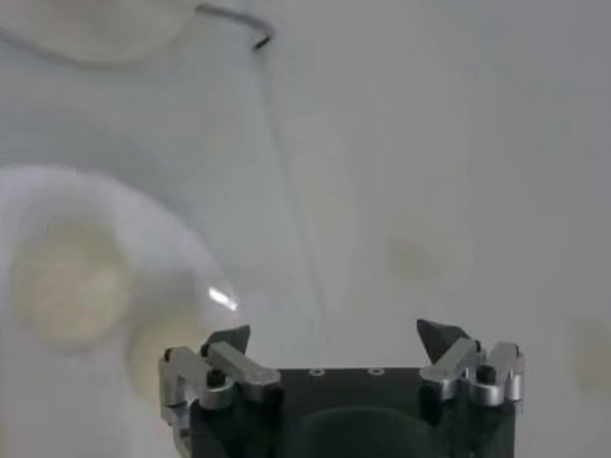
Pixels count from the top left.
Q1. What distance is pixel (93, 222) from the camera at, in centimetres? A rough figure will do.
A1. 32 centimetres

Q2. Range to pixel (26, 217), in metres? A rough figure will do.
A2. 0.28 metres

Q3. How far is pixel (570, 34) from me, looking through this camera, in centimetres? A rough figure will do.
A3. 41 centimetres

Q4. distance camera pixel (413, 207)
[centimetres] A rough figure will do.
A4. 50 centimetres

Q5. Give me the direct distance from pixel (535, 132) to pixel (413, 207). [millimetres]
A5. 153 millimetres

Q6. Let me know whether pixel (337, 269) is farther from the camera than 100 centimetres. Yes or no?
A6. no

